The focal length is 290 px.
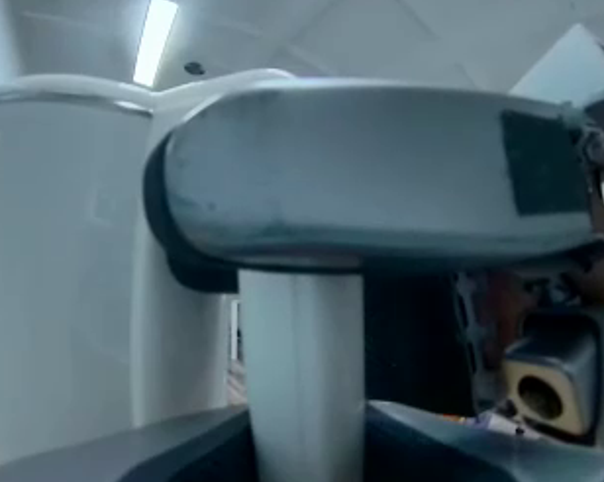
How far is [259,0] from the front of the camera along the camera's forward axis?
241.0cm

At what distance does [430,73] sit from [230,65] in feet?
8.206

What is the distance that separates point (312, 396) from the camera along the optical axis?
69 mm

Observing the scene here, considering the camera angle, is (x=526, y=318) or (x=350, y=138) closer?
(x=350, y=138)

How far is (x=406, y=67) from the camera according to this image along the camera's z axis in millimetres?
3276

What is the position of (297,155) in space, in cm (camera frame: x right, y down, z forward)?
(-0.1, -1.4, 4.9)

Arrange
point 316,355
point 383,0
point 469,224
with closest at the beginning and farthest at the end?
point 469,224, point 316,355, point 383,0

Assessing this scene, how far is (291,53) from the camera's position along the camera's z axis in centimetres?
318.1

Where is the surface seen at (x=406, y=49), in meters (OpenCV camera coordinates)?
(1.176, -2.214, 2.964)

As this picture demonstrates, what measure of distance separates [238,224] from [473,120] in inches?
1.84

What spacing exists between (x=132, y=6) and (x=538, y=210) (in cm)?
335.5

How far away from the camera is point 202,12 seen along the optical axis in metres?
2.503

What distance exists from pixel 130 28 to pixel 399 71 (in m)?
3.073

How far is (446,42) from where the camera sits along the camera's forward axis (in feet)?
8.976

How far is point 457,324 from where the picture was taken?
0.109 m

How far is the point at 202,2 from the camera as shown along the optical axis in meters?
2.382

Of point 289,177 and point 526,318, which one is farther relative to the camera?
point 526,318

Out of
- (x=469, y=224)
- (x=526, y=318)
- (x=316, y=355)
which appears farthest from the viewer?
(x=526, y=318)

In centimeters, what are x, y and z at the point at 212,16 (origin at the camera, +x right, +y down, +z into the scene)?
(-92.0, -228.1, 256.5)

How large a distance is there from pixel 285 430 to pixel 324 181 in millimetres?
65

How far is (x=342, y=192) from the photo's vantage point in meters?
0.048

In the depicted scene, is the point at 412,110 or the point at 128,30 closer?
the point at 412,110

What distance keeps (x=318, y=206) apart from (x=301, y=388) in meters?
0.048
